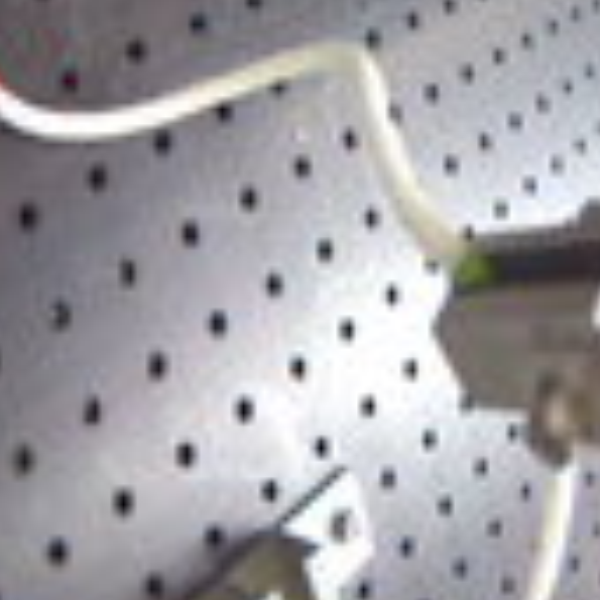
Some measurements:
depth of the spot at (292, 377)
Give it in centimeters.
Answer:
27.3 cm
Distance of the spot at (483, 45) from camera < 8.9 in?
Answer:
No
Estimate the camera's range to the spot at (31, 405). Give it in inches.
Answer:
8.5 in
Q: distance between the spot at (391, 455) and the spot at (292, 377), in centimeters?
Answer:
5.3 cm
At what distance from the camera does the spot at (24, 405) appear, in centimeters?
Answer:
21.4 cm
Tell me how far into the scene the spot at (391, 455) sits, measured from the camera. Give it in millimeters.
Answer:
297 mm
